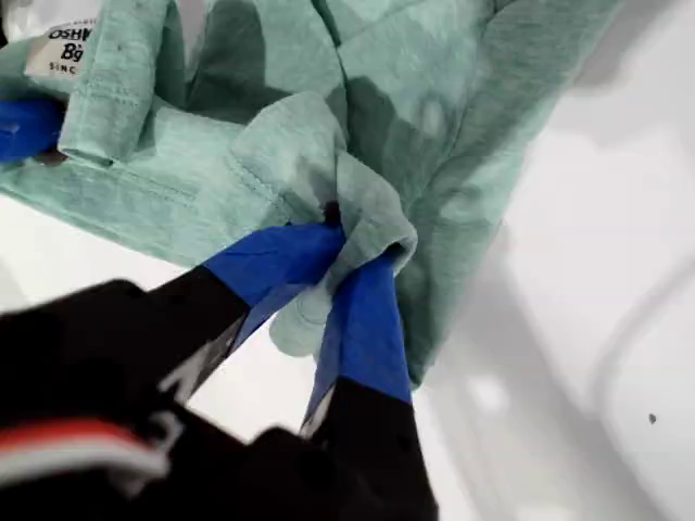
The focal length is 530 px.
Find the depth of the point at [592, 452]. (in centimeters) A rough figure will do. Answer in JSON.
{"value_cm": 20}
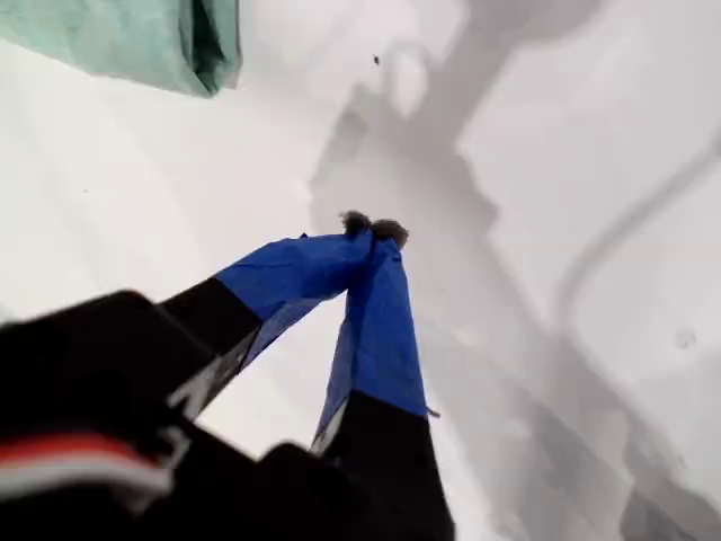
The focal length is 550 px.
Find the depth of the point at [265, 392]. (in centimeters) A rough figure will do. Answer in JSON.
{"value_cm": 29}
